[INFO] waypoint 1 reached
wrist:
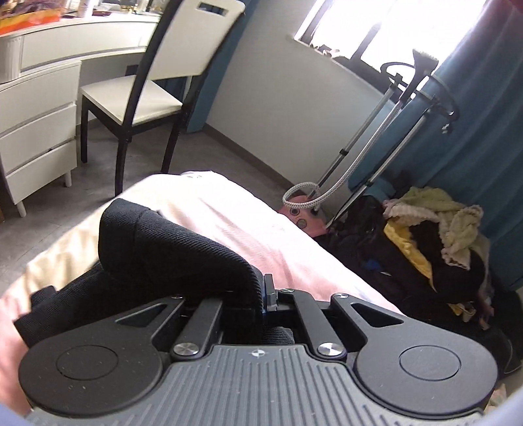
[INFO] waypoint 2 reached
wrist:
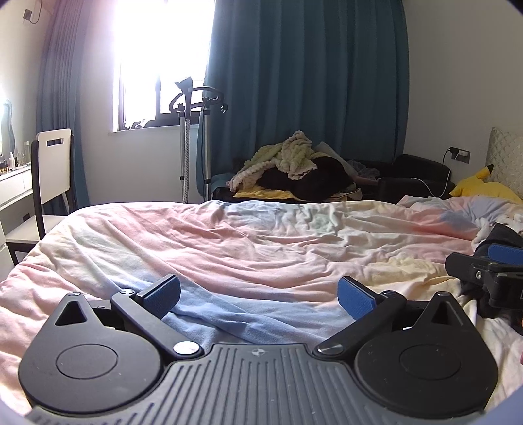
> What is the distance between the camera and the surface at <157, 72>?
146.7 cm
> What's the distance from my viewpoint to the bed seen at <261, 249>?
50.5 cm
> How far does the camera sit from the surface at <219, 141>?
158.8 cm
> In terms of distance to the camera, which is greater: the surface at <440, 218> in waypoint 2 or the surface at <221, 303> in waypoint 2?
the surface at <440, 218> in waypoint 2
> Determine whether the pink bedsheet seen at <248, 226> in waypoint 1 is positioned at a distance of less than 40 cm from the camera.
yes
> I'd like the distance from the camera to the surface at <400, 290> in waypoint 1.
88.4 cm
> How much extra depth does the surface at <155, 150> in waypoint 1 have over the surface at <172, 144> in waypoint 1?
20.4 cm
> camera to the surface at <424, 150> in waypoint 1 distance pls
102.8 cm
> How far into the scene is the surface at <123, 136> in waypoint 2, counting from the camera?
153.6 cm
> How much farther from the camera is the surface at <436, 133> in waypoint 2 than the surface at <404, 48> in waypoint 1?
54.0 cm
